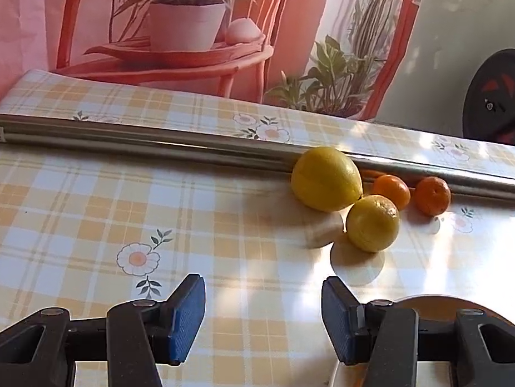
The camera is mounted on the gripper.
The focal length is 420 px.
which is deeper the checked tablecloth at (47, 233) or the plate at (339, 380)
the checked tablecloth
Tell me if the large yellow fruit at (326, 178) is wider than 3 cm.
yes
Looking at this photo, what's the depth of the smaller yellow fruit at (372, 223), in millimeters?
324 mm
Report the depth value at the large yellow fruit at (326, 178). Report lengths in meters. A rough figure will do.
0.34 m
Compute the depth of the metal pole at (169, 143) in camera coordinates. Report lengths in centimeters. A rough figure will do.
37 cm
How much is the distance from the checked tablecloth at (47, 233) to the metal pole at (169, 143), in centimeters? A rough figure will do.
14 cm
